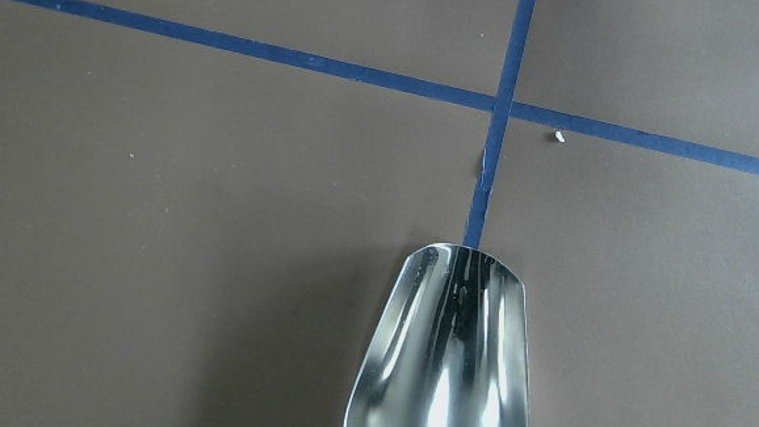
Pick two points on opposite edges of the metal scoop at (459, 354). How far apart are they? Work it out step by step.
Physical size ≈ 9.2 cm
Edge pixels: (365, 354), (527, 354)
Size in pixels = 527 - 365 = 162 px
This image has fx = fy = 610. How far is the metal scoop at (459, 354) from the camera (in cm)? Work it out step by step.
Depth = focal length * physical size / size in pixels = 610 * 9.2 / 162 = 34.6 cm
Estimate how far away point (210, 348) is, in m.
0.359
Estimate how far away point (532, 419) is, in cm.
35.7
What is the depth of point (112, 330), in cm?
36.0
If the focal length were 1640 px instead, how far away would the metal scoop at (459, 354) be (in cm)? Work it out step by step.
Depth = focal length * physical size / size in pixels = 1640 * 9.2 / 162 = 93.1 cm
